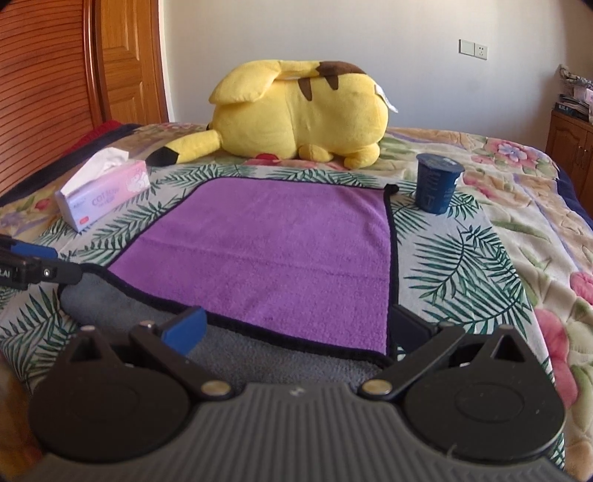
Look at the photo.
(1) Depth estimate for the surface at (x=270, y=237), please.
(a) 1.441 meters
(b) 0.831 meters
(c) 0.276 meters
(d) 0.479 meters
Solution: (c)
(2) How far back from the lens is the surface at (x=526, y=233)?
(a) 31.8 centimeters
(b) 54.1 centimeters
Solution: (a)
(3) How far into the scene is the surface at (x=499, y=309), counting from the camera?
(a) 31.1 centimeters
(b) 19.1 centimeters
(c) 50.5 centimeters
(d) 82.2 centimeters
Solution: (b)
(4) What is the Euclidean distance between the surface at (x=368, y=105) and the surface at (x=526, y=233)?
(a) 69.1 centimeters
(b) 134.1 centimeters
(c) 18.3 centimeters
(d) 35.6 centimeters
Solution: (d)
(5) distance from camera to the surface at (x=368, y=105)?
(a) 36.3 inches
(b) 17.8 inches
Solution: (b)
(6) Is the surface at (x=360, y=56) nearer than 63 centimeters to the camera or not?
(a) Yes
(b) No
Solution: (b)
